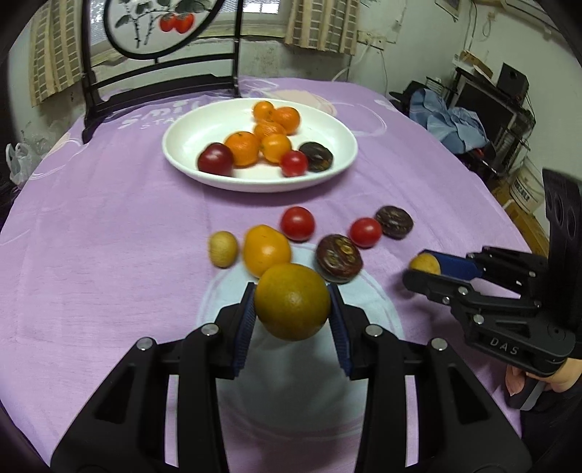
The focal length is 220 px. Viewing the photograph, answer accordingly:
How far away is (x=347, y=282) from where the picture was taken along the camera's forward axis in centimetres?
18.0

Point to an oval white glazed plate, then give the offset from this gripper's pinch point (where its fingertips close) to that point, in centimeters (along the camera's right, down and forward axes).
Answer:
[327,127], offset (5.8, -19.8, 19.3)

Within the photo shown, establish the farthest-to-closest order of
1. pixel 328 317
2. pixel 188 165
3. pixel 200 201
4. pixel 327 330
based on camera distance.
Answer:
pixel 188 165
pixel 200 201
pixel 327 330
pixel 328 317

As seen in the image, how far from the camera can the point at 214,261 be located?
16.6cm

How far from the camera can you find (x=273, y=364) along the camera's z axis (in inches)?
5.14

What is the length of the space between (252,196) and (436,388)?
217 mm

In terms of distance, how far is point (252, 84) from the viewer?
0.467 m

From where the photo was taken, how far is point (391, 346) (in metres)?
0.065

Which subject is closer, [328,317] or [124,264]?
[328,317]

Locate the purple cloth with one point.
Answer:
[91,254]

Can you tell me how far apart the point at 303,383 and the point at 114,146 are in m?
0.401

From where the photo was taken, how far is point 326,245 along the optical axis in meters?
0.175

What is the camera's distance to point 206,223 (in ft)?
0.646

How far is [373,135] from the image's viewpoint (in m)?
0.356

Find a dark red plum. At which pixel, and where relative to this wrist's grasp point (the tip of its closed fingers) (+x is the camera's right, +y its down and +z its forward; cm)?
[215, 159], offset (-7.3, -10.4, 6.9)

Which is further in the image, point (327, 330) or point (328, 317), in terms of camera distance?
point (327, 330)

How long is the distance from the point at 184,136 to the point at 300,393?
0.319 metres

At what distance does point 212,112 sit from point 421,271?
35.5cm

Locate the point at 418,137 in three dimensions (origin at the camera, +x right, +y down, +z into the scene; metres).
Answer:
(0.277, -0.203, 0.398)

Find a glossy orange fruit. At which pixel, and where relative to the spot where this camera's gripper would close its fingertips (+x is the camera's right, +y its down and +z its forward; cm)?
(266, 249), offset (-1.7, -2.2, 2.5)

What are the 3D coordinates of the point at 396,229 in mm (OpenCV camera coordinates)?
(105, -1, 206)
